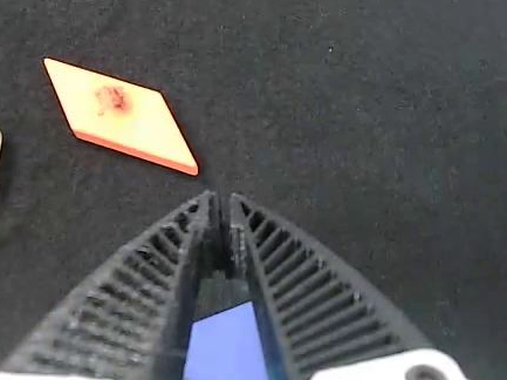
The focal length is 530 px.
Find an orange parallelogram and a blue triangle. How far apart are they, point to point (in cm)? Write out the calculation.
Orange parallelogram: at (122, 115), depth ≈ 19.8 cm
Blue triangle: at (228, 360), depth ≈ 16.3 cm
Difference across the image ≈ 8.7 cm
Depth difference = 19.8 − 16.3 = 3.5 cm
Straight-line distance = √(difference across the image² + depth difference²) = √(8.7² + 3.5²) = 9.4 cm
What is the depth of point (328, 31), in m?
0.24
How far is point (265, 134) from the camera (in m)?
0.21
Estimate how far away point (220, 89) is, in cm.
21.7
